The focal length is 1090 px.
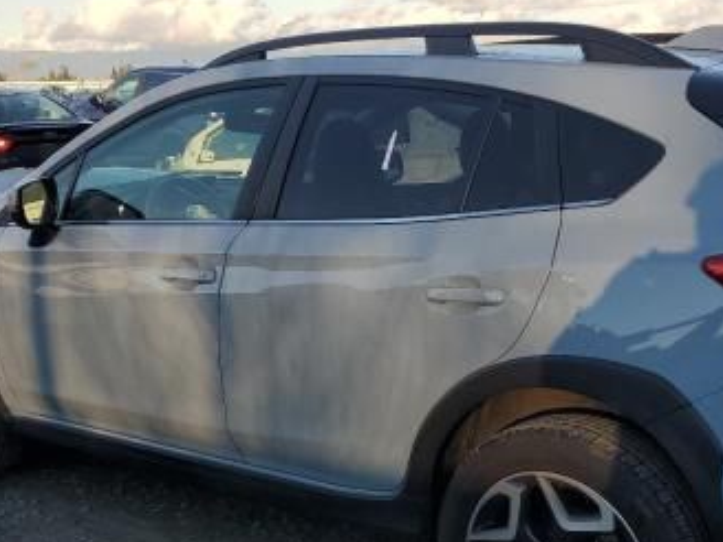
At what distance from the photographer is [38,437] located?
4288 millimetres

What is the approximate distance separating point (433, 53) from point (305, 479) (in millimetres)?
1357

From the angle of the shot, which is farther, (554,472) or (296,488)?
(296,488)

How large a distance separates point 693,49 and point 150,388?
6.85 ft

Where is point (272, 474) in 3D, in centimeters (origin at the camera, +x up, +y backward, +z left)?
(-66, -346, 29)

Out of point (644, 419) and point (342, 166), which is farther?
point (342, 166)

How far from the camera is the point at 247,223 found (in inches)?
137

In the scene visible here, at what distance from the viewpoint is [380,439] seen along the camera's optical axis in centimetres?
316

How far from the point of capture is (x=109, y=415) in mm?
3951

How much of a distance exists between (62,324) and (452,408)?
171cm

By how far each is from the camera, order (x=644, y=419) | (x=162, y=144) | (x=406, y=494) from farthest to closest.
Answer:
(x=162, y=144), (x=406, y=494), (x=644, y=419)

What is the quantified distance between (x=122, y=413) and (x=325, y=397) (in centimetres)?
98

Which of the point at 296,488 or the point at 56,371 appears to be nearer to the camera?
the point at 296,488

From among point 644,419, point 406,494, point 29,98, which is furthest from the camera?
point 29,98

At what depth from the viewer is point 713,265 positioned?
8.31 feet

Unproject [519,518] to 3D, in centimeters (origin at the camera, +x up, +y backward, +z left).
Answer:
(-67, -289, -43)

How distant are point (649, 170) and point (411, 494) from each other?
1145 mm

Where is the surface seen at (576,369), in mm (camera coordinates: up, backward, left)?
(-246, -2700, -541)

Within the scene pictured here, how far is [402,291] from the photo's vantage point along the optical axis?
3030 mm

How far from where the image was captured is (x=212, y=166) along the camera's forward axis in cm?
378

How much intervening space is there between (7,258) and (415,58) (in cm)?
184

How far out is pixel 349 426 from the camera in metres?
3.23

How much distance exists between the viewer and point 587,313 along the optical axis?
269cm
